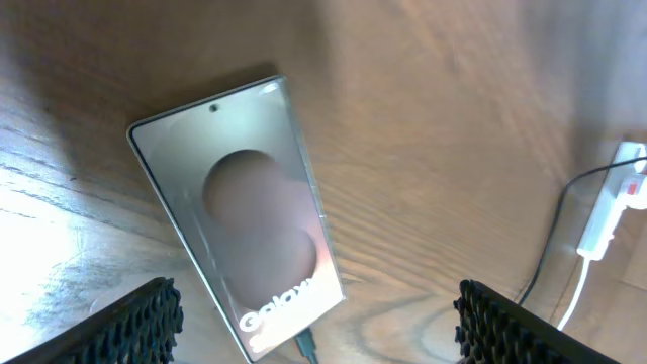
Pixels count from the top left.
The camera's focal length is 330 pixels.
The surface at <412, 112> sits 9.7in from the camera.
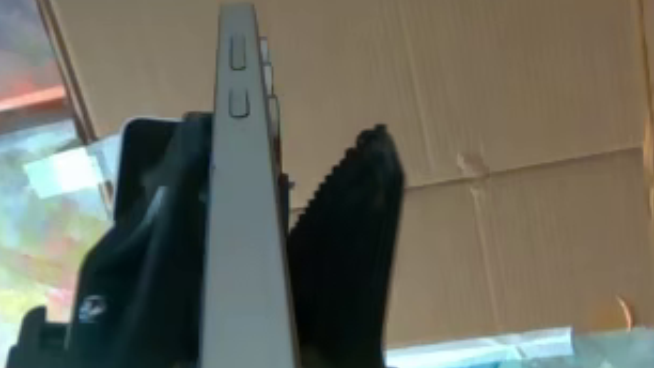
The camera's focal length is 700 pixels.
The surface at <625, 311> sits 32.8in from the camera.
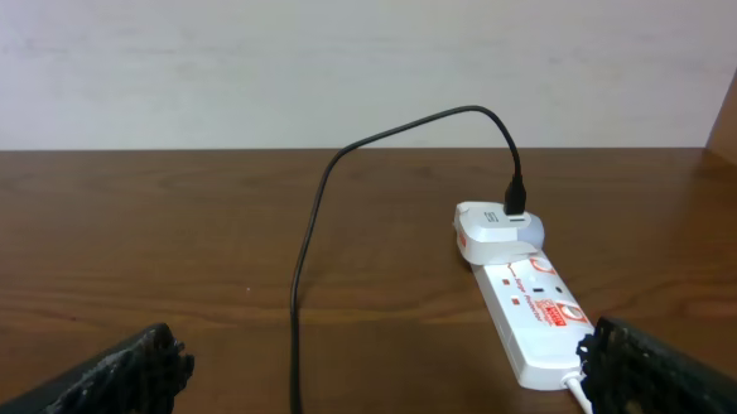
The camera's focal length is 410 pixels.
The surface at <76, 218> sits 17.7in from the camera.
